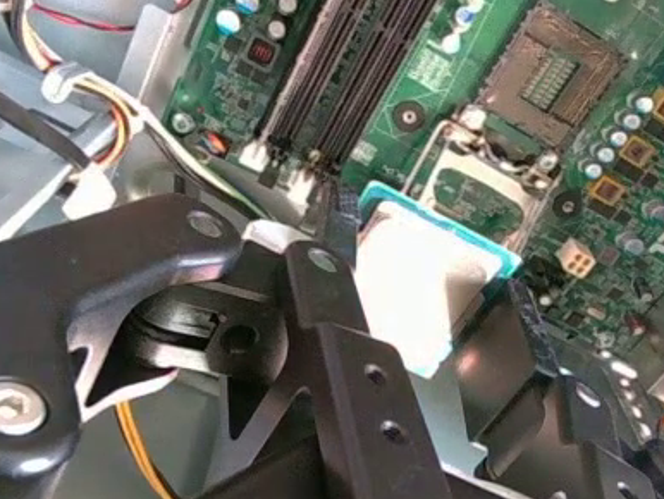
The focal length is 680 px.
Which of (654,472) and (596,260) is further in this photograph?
(596,260)

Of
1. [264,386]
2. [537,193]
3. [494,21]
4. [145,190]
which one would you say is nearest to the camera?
[264,386]

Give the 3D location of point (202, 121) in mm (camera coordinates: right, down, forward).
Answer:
(-49, -48, 265)

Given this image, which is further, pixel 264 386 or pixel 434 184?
pixel 434 184

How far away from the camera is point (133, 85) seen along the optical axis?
26.4 centimetres

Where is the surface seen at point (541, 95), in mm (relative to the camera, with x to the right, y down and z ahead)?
(77, -57, 253)

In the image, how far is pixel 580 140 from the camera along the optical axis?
0.260m

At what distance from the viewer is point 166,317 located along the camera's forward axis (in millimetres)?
107

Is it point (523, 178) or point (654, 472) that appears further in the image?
point (523, 178)

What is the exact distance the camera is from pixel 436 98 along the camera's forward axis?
25.7cm

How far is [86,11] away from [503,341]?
204 millimetres

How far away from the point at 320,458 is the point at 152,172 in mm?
226

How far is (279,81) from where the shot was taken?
0.253 metres

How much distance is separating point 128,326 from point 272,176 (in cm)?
15.5

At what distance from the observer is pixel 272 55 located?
0.245 metres

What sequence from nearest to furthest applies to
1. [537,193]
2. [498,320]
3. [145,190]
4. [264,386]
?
[264,386]
[498,320]
[537,193]
[145,190]

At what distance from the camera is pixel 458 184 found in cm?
27.2

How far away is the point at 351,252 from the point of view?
0.126 m

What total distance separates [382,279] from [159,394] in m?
0.188

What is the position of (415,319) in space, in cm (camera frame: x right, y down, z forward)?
(1.9, 1.6, 15.3)

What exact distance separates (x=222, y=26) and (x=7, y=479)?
0.666 ft

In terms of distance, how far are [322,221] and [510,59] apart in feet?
0.470

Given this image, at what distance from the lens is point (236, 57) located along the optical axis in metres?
0.253
